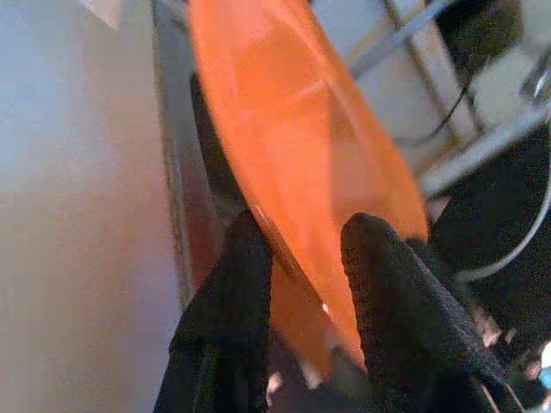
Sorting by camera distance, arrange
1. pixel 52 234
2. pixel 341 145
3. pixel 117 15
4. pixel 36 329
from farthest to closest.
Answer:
pixel 117 15 > pixel 341 145 > pixel 52 234 > pixel 36 329

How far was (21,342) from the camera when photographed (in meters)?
0.096

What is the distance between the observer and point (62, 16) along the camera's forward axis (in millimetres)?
210

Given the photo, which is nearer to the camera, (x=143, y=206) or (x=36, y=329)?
(x=36, y=329)

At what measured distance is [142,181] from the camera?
0.583 feet

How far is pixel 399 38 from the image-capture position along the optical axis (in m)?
0.486

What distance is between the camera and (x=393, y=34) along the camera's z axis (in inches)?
19.20

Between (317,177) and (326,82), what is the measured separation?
0.272ft

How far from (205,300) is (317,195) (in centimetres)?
11.5

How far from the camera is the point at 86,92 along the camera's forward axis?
0.605 ft

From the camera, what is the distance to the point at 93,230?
135 millimetres

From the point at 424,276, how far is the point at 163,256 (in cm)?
11.7

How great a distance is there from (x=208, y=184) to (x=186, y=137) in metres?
0.041

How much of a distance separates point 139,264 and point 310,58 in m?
0.160

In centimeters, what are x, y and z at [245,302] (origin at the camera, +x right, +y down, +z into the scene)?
(-0.6, 1.8, 6.6)

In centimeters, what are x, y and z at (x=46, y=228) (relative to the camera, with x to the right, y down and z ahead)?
(-8.0, 0.7, 12.1)

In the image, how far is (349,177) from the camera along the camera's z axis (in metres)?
0.211

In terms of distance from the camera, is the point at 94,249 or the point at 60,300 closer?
the point at 60,300

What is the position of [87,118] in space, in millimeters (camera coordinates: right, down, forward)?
(-94, -45, 172)

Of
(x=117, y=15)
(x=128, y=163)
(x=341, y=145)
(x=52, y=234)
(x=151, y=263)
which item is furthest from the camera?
(x=117, y=15)

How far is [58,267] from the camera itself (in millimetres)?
116

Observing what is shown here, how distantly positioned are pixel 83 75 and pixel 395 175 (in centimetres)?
21.3
